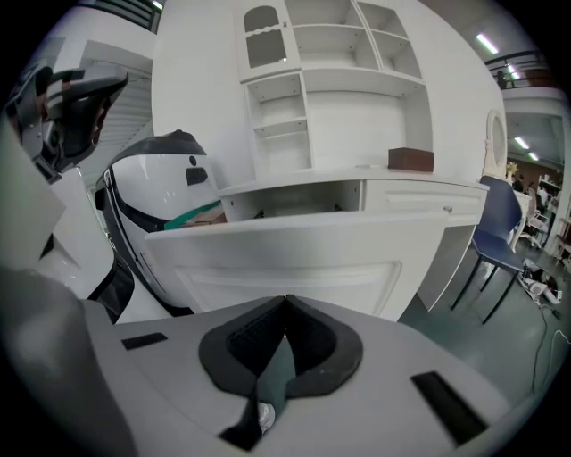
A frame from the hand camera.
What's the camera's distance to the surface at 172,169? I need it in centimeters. The camera is 42.0 centimeters from the surface at 172,169.
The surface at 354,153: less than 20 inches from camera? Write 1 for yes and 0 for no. 0
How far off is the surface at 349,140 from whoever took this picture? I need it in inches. It's roughly 27.5 inches from the lens.
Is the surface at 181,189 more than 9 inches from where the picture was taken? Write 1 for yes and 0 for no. 1
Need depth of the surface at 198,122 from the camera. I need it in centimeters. Estimated at 71.8 centimeters.
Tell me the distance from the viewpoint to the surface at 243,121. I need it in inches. It's 28.0 inches away.
